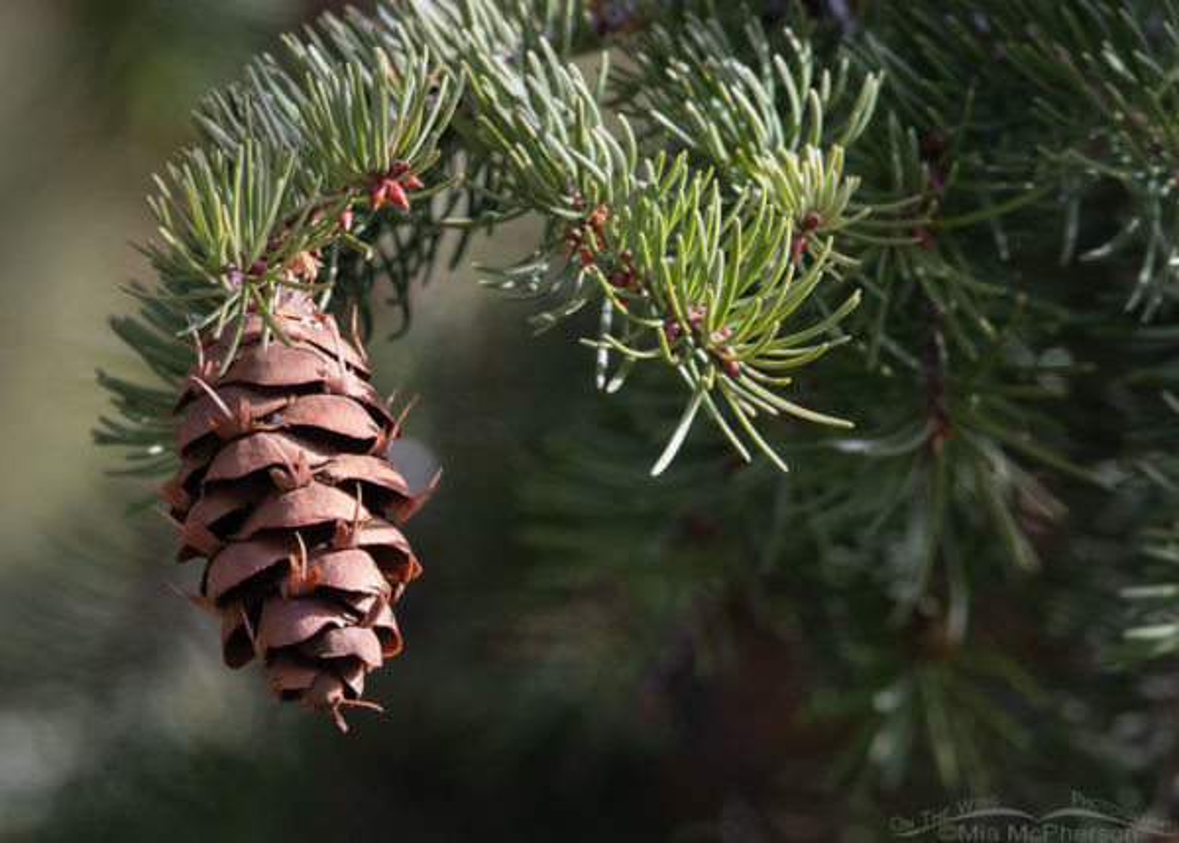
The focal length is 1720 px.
Compared with pixel [317, 667], pixel [906, 256] is farther from the lens by 45 millimetres.
Compared with the small brown cone at branch tip at [293, 505], pixel [934, 118] is farther from the lens by 47 millimetres.
Pixel [871, 476] appears at a camera distance of 326 millimetres.
In the real scene, pixel [317, 667] and the small brown cone at branch tip at [293, 505] are separated by 23 millimetres, point to point.
